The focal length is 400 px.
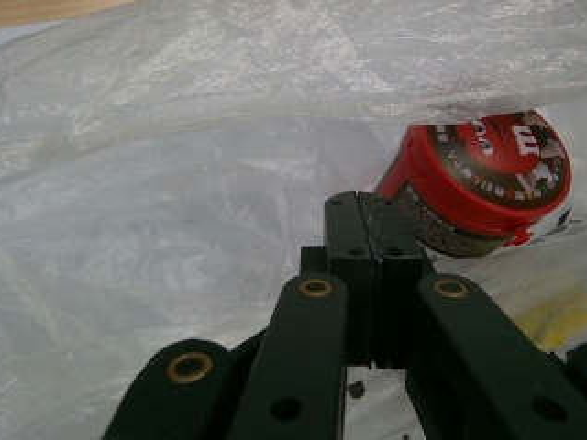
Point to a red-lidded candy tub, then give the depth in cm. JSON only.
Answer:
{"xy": [479, 184], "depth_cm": 13.6}

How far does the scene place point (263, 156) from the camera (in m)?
0.217

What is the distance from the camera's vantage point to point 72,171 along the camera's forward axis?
0.201 m

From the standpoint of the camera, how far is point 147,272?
0.182 meters

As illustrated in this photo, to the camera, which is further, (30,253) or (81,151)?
(81,151)

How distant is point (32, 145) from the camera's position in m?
0.203

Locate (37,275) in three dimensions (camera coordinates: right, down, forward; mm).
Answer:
(-110, 24, 178)

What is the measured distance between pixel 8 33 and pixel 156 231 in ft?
0.482

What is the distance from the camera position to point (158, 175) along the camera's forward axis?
205mm

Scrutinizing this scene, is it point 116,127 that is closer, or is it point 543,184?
point 543,184

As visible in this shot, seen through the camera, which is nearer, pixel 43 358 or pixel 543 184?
pixel 543 184

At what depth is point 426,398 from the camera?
0.233 feet

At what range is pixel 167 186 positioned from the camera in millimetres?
203

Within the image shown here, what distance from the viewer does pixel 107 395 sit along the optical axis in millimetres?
158

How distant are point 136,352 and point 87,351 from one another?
1.9 centimetres

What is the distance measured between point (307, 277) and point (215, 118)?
0.521ft

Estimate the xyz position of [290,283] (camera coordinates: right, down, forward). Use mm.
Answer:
(0, 12, 79)
